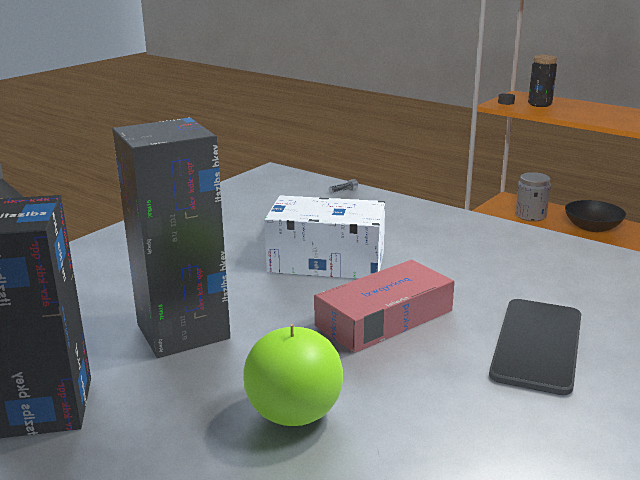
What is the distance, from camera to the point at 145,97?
4733 millimetres

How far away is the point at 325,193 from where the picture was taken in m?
1.069

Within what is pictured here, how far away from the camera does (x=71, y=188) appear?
3207 millimetres

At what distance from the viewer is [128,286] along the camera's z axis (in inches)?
31.94

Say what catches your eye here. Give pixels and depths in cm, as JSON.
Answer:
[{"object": "box", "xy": [325, 236], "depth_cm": 80.7}]

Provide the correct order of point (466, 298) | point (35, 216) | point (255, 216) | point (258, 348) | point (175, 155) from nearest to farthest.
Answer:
1. point (35, 216)
2. point (258, 348)
3. point (175, 155)
4. point (466, 298)
5. point (255, 216)

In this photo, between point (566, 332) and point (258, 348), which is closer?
point (258, 348)

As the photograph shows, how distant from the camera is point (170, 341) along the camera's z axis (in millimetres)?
680

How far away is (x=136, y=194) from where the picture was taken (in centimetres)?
61.6

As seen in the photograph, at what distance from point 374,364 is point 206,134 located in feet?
0.836

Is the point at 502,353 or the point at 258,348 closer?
the point at 258,348

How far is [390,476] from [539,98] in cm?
156.3

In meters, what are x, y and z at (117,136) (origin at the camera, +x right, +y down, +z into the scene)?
(-0.176, -0.090, 0.638)

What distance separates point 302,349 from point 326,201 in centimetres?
32.3

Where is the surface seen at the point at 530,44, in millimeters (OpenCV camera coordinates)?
(1166, -1083, 4063)

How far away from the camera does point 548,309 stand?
74.1 centimetres

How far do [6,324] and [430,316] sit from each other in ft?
1.293

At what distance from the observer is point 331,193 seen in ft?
3.505
